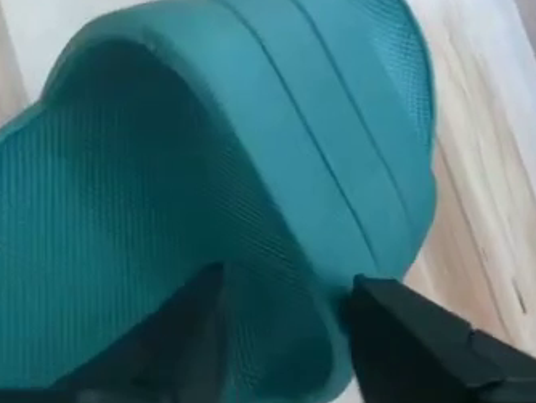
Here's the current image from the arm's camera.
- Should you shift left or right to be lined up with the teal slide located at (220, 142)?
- Measured against the claw, the teal slide located at (220, 142) lies left.
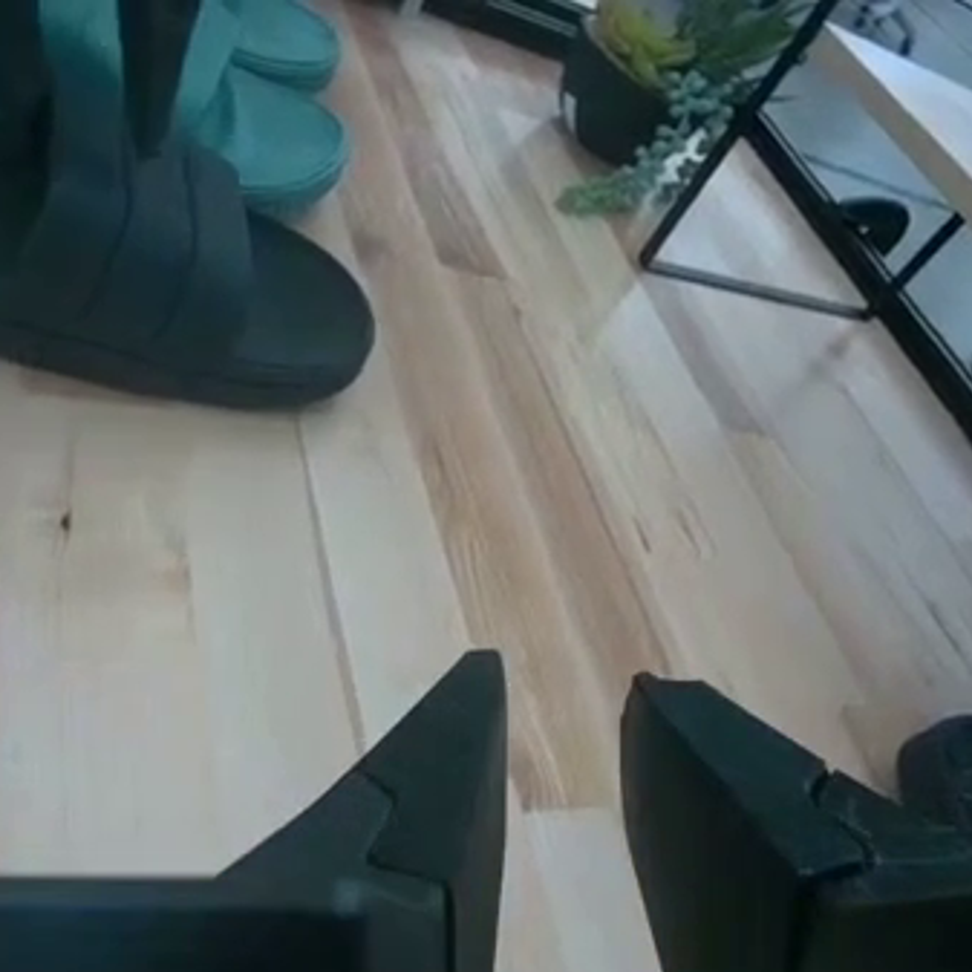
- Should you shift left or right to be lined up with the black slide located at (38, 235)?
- Measured against the claw, the black slide located at (38, 235) lies left.
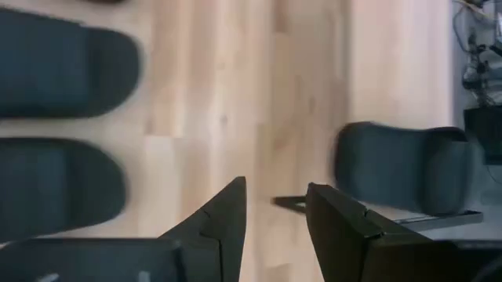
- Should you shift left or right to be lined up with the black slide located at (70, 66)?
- Measured against the claw, the black slide located at (70, 66) lies left.
